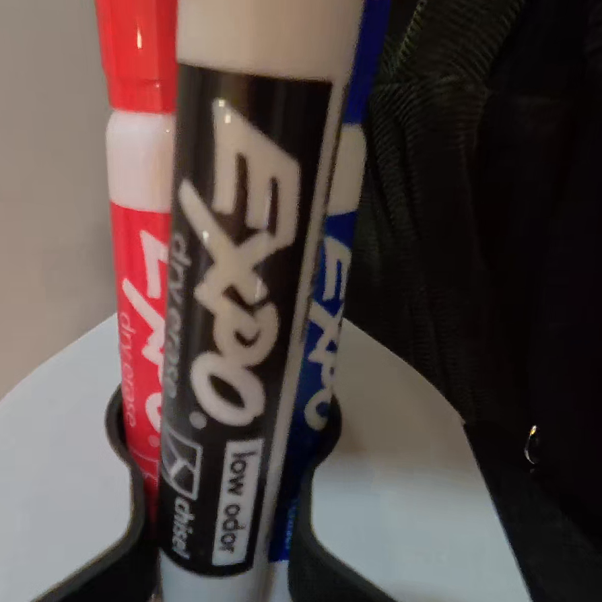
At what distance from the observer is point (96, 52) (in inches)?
5.72

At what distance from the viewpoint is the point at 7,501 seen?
0.231ft

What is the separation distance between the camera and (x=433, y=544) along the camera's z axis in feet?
0.238

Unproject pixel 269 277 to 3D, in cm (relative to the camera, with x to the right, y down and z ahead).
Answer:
(-0.4, -0.2, 5.7)

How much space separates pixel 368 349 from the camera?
116 millimetres

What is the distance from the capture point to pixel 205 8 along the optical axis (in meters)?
0.049

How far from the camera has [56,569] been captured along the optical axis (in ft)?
0.202

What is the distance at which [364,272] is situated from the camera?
0.248 metres

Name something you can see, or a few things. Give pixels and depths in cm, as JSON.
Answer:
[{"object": "black marker", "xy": [244, 281], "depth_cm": 5.7}, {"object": "blue marker", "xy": [331, 316], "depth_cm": 8.1}, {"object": "red marker", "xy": [132, 37], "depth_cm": 6.4}]

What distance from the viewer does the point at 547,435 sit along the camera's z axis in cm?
24.0

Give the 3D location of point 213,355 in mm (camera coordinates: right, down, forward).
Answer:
(-10, 7, 61)
